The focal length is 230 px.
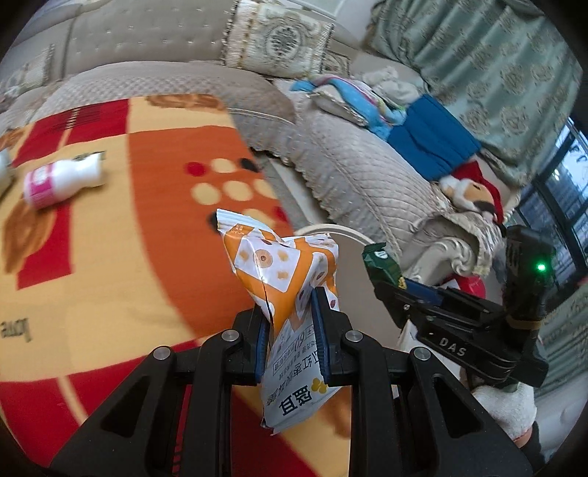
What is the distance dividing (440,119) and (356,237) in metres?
0.980

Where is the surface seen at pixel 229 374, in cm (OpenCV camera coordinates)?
(-2.1, 4.5, 6.4)

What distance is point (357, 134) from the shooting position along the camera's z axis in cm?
86.4

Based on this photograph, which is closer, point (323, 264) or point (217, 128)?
point (323, 264)

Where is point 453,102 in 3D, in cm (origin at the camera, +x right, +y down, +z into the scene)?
(98.5, -83.2, 91.7)

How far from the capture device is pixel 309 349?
0.105 metres

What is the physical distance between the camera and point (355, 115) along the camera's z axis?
875mm

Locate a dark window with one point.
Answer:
[562,184]

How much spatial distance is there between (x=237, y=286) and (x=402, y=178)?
758 millimetres

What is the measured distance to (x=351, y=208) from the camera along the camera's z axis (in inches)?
33.06

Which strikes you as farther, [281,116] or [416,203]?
[281,116]

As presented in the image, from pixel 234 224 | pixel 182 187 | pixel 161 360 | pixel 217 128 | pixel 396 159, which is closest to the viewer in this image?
pixel 161 360

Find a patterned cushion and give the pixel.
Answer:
(279, 40)

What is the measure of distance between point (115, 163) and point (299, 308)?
0.299 m

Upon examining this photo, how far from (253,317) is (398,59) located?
1.977 metres

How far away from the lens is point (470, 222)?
50.3 cm

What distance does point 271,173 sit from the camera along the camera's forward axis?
45.26 inches

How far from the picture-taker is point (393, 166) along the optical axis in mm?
769

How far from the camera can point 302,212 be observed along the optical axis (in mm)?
1052
